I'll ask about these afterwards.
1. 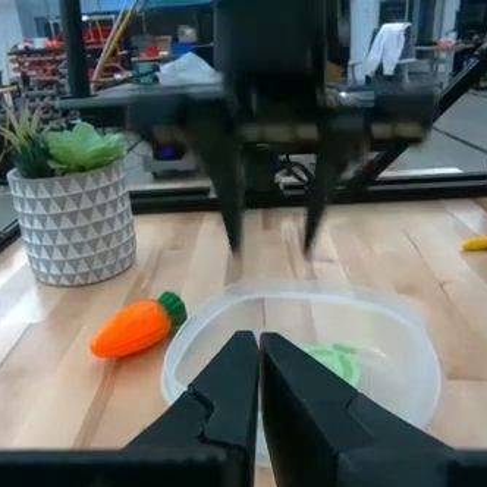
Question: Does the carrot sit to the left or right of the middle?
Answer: left

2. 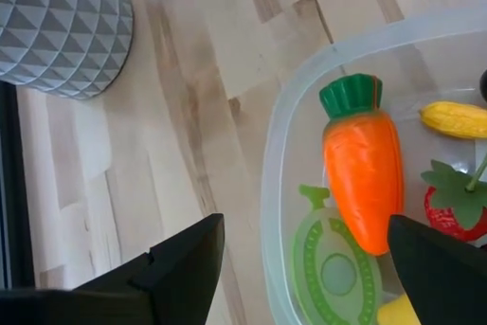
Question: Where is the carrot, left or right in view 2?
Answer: right

